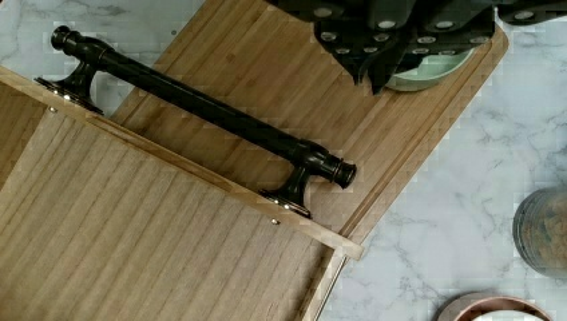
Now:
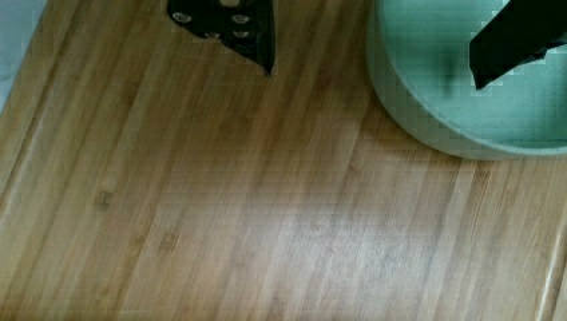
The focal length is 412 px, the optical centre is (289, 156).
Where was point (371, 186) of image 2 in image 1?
[342, 89]
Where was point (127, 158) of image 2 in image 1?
[245, 43]
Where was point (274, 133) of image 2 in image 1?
[310, 53]
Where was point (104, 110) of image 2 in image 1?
[243, 21]
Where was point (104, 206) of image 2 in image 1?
[229, 60]
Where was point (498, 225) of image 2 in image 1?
[391, 122]
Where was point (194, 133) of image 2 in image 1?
[276, 42]
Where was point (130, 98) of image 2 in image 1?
[255, 19]
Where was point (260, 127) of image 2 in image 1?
[304, 49]
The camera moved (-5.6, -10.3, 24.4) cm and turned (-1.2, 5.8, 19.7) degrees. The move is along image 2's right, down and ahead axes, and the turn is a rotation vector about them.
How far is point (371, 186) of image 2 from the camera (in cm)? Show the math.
Match in image 1: (342, 89)
Lens distortion: small
Without the rotation = (342, 89) rotated by (1.2, -5.8, -19.7) degrees = (274, 74)
Shift in y = 74 - 186 = -112 px
Pixels from centre = 74 - 156 = -82 px
Depth = (focal length * move down - pixels from centre * move ahead) / shift = (412 * (-10.3) - (-82) * 24.4) / (-112) = (-4243.6 - (-2000.8)) / (-112) = -2242.8 / (-112) = 20.0 cm
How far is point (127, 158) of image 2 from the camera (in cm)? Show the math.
Match in image 1: (245, 43)
Lens distortion: small
Without the rotation = (245, 43) rotated by (1.2, -5.8, -19.7) degrees = (164, 61)
Shift in y = 61 - 158 = -97 px
Pixels from centre = 61 - 156 = -95 px
Depth = (focal length * move down - pixels from centre * move ahead) / shift = (412 * (-10.3) - (-95) * 24.4) / (-97) = (-4243.6 - (-2318)) / (-97) = -1925.6 / (-97) = 19.9 cm
